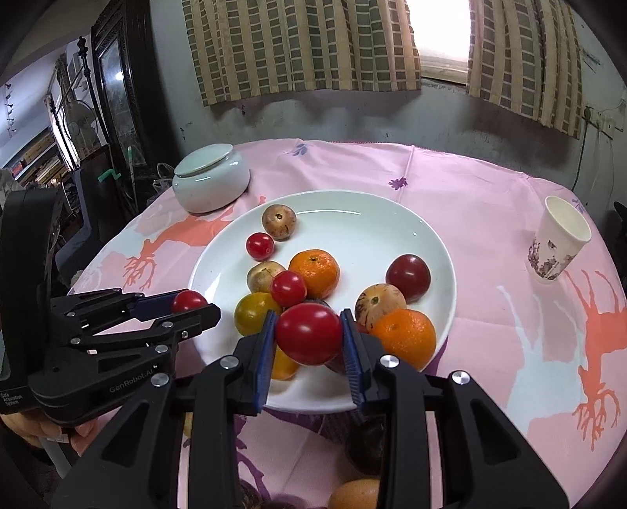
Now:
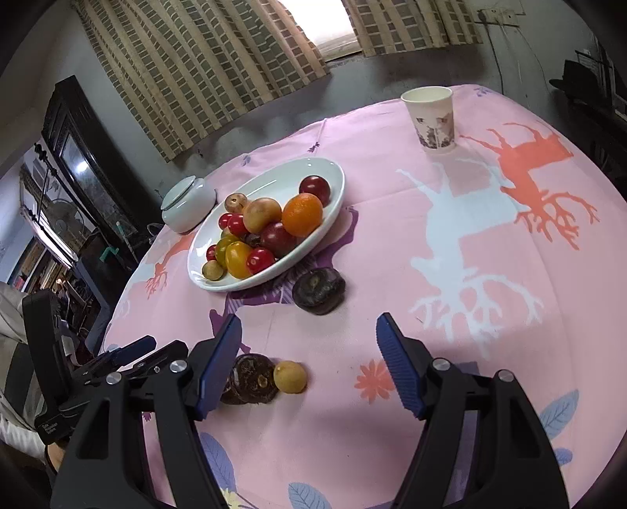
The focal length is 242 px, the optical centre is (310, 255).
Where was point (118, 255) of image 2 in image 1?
[119, 180]
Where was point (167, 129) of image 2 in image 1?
[219, 71]
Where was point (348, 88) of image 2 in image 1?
[431, 114]
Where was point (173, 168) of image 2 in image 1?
[208, 114]
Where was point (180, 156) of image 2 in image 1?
[221, 105]
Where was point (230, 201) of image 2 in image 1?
[273, 216]
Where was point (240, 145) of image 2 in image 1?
[288, 119]
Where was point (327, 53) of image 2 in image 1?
[426, 68]
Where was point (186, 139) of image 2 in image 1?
[235, 90]
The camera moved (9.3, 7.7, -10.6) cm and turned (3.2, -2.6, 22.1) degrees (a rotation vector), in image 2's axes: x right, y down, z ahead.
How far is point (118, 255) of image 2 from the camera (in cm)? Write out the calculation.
Match in image 1: (119, 180)
Lens distortion: too large to triangulate
Estimated depth ~ 134.2 cm
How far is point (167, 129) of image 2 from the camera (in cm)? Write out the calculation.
Match in image 1: (219, 71)
Lens distortion: too large to triangulate
Estimated depth ~ 94.3 cm
